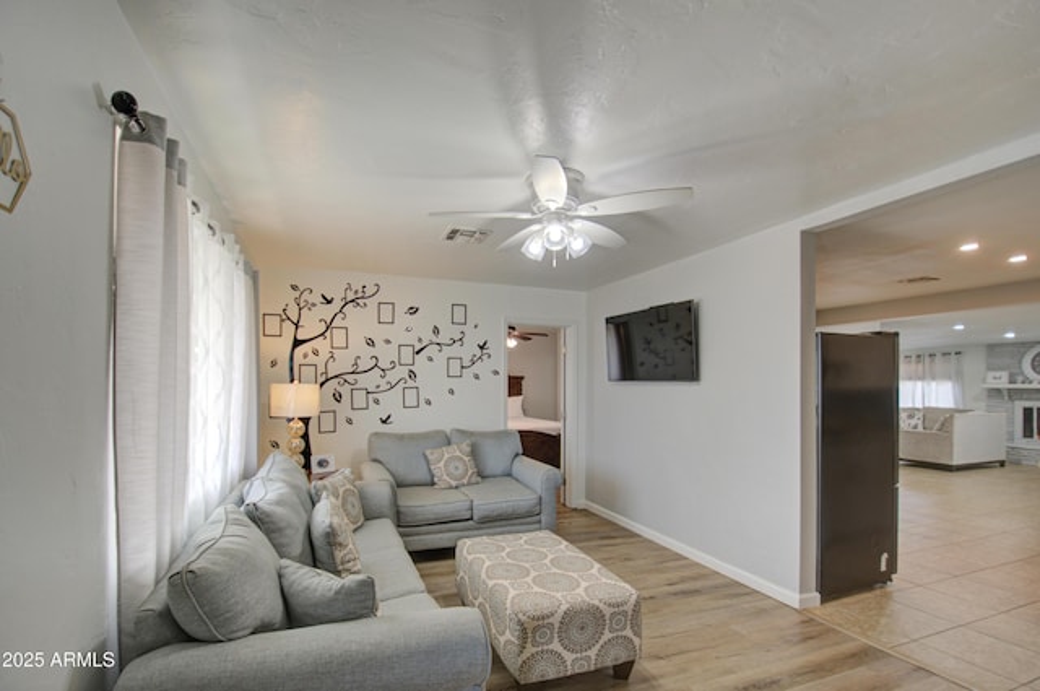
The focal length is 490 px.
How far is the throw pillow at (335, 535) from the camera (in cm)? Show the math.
Opposite edges: (325, 494), (344, 577)
Actual span ~ 37.5 cm
Span in the image = sqrt((344 - 325)**2 + (577 - 494)**2) = 85 px
Depth = focal length * actual span / span in the image = 490 * 37.5 / 85 = 216.2 cm
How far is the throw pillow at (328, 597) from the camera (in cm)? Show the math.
Opposite edges: (281, 593), (376, 593)
Actual span ~ 30.5 cm
Span in the image = 376 - 281 = 95 px
Depth = focal length * actual span / span in the image = 490 * 30.5 / 95 = 157.3 cm
